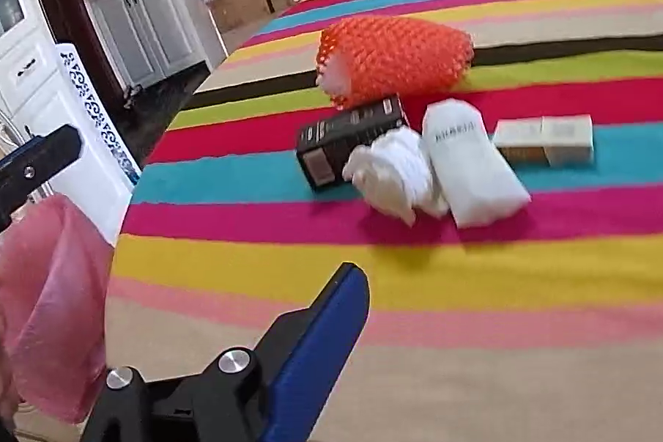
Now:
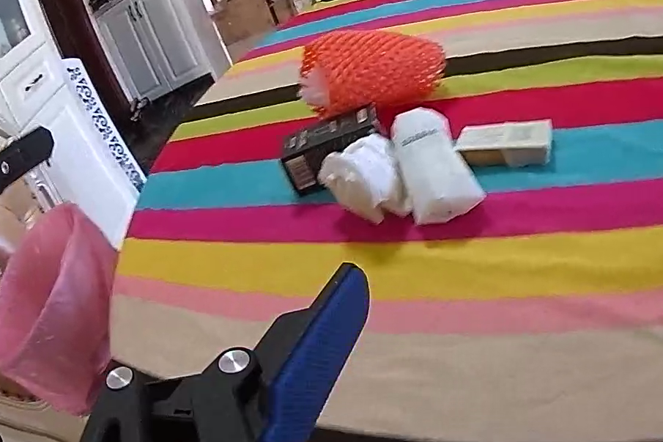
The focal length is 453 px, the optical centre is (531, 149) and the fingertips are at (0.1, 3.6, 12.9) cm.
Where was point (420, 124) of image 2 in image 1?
[455, 117]
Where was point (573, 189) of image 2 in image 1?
[622, 190]
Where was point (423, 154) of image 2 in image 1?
[459, 150]
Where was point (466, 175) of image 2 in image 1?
[508, 174]
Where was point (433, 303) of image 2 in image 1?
[475, 314]
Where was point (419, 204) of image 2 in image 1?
[457, 204]
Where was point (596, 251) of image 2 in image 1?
[649, 257]
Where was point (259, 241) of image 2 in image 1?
[272, 241]
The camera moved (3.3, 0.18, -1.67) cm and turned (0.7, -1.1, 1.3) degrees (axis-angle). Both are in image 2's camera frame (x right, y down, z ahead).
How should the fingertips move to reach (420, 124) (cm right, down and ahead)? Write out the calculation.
In image 1: (455, 117)
Lens distortion: small
With the camera's turn undone = (455, 117) rotated by (-0.7, 1.1, -1.3) degrees = (463, 124)
Parallax in x = 463 - 420 = 43 px
Pixels from centre = 463 - 531 = -68 px
Depth = (focal length × move right - pixels from centre × move ahead) / parallax = (453 × 3.3 - (-68) × (-1.67)) / 43 = (1494.9 - 113.56) / 43 = 1381.34 / 43 = 32.1 cm
Right of the camera = (x - centre x) × depth / focal length = (420 - 531) × 32.1 / 453 = -7.9 cm
Down from the camera = (y - centre y) × depth / focal length = (124 - 149) × 32.1 / 453 = -1.8 cm
Offset = (right, down, depth) - fingertips = (-7.9, -1.8, 32.1) - (0.1, 3.6, 12.9) = (-8.0, -5.4, 19.2) cm
Between the fingers? no
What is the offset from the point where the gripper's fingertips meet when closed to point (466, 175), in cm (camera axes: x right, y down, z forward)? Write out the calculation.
In image 1: (508, 174)
Lens distortion: small
With the camera's turn undone = (508, 174) rotated by (-0.7, 1.1, -1.3) degrees = (517, 180)
Parallax in x = 517 - 466 = 51 px
Pixels from centre = 517 - 531 = -14 px
Depth = (focal length × move right - pixels from centre × move ahead) / parallax = (453 × 3.3 - (-14) × (-1.67)) / 51 = (1494.9 - 23.38) / 51 = 1471.52 / 51 = 28.9 cm
Right of the camera = (x - centre x) × depth / focal length = (466 - 531) × 28.9 / 453 = -4.1 cm
Down from the camera = (y - centre y) × depth / focal length = (175 - 149) × 28.9 / 453 = 1.7 cm
Offset = (right, down, depth) - fingertips = (-4.1, 1.7, 28.9) - (0.1, 3.6, 12.9) = (-4.2, -1.9, 16.0) cm
Between the fingers? no
